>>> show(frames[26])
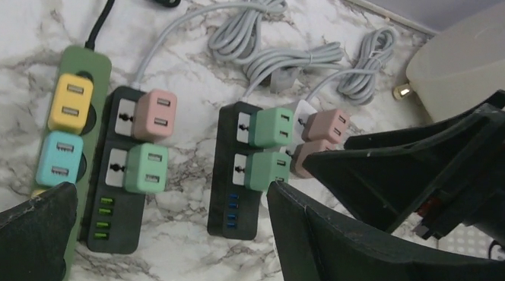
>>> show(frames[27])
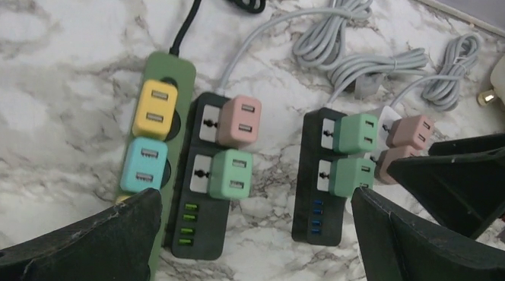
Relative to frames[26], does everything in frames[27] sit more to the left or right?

right

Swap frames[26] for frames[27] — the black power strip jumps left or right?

right

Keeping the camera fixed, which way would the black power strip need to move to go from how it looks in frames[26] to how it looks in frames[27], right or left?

right

